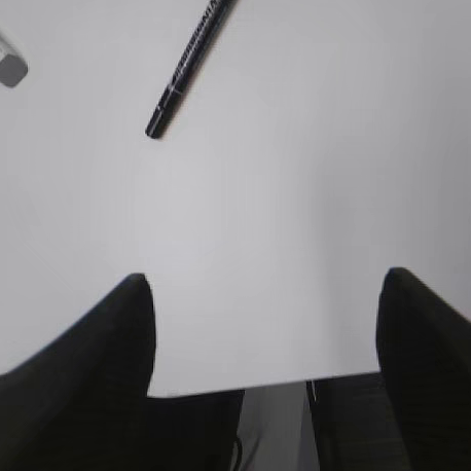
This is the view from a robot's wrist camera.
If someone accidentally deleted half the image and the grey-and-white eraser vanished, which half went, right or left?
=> left
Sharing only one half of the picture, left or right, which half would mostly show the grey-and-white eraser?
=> left
